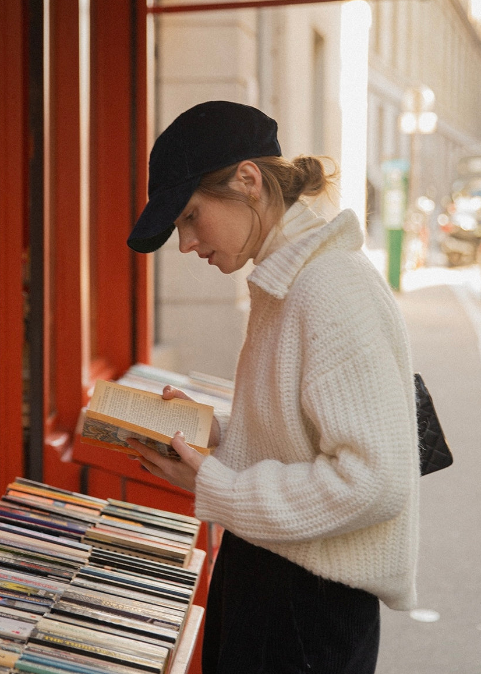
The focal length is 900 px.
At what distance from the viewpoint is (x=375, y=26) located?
25.5 metres

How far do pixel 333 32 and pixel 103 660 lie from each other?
10962 mm

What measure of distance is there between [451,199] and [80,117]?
25.7m

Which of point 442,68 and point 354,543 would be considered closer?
point 354,543

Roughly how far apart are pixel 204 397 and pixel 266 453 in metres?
1.83

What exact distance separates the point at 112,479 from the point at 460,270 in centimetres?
2078

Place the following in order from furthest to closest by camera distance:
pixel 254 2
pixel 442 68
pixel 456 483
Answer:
pixel 442 68, pixel 456 483, pixel 254 2

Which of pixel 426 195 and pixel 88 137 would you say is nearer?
pixel 88 137

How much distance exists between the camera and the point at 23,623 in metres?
1.81

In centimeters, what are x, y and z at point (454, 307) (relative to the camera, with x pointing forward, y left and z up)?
(1489, -354, 50)

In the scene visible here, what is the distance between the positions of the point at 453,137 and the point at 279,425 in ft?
148

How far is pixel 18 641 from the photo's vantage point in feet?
5.68

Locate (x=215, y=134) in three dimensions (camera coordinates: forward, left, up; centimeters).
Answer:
(161, 4, 36)

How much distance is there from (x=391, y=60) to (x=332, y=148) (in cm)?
1772

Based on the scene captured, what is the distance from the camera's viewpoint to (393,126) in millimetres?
28397

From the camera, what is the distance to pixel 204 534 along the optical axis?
115 inches

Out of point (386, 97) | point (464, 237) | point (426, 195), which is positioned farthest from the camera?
point (426, 195)

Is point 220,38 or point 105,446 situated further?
point 220,38

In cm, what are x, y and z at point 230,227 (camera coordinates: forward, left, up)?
(166, 2, 20)

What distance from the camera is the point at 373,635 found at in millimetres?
1722

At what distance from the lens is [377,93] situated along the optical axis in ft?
83.2

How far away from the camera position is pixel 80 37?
11.4ft

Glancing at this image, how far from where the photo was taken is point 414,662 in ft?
11.6
